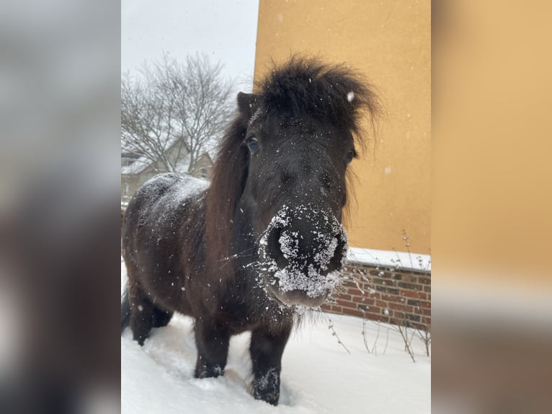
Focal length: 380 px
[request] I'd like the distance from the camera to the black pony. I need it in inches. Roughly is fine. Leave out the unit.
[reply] 41
